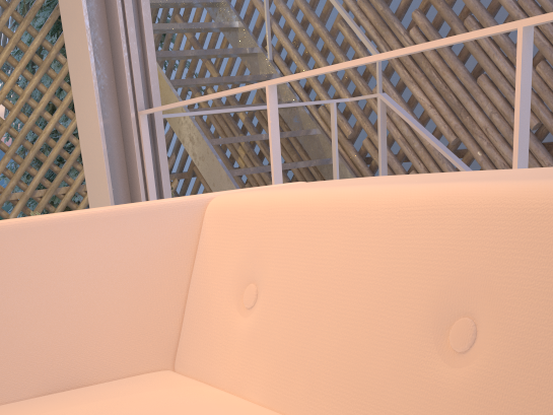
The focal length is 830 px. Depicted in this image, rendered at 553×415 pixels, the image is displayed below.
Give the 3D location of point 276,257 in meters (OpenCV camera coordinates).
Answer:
(0.00, 0.04, 0.66)

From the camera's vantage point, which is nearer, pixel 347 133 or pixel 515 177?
pixel 515 177

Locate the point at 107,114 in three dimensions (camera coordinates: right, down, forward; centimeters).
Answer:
(-39, -20, 210)

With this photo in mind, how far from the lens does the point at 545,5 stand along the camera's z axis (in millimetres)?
2746

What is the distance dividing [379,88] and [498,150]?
53 cm

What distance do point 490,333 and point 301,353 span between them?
0.57 feet

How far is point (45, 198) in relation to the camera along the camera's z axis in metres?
4.05

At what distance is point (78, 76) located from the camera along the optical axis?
6.85 ft

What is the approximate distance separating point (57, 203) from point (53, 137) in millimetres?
395

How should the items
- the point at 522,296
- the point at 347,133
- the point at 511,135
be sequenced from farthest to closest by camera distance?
the point at 347,133 > the point at 511,135 > the point at 522,296

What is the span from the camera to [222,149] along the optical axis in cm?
412

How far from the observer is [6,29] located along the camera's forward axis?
401 centimetres

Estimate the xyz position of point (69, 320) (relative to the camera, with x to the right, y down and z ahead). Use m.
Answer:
(-0.18, 0.09, 0.72)

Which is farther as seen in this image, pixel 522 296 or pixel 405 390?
pixel 405 390

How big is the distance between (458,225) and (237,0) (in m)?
3.58

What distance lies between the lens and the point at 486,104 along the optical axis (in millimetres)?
2917

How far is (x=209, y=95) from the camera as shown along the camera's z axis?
1764mm

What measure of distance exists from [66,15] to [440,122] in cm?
141

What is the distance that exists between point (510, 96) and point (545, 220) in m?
2.47

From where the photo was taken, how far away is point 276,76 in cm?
369

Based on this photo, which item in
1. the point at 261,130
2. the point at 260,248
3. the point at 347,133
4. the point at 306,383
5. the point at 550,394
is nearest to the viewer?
the point at 550,394

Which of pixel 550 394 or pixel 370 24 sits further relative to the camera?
pixel 370 24

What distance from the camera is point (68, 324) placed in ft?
2.37
